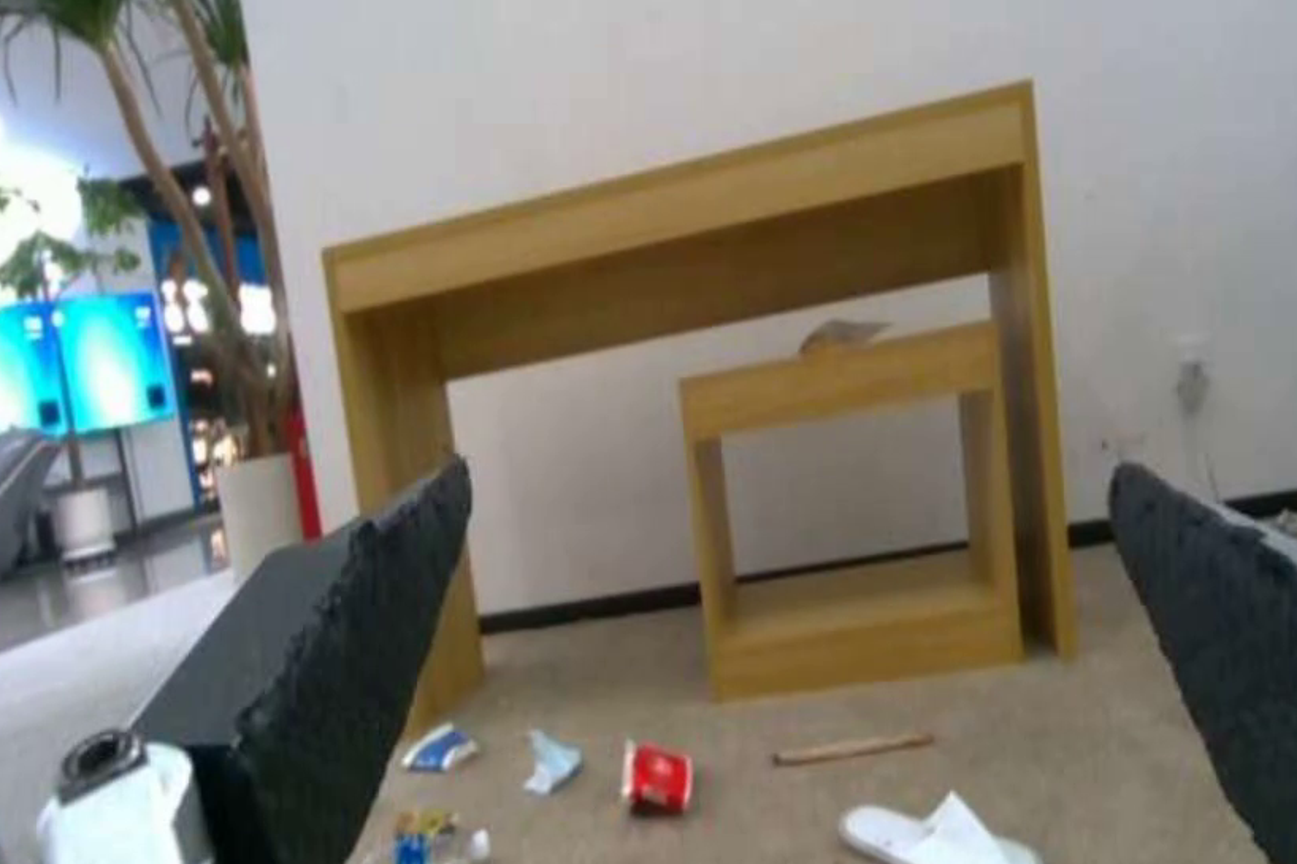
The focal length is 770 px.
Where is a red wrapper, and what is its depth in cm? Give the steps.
Pixel: (655, 774)
Opposite edges: (624, 776), (692, 782)
Size in the image = √((692 - 624)² + (782 - 776)²) = 68 px
True size ≈ 10.4 cm
Depth = focal length · true size / size in the image = 770 · 10.4 / 68 = 117.8 cm
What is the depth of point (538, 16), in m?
2.038
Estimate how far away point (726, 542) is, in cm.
170.2
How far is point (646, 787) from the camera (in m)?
1.124
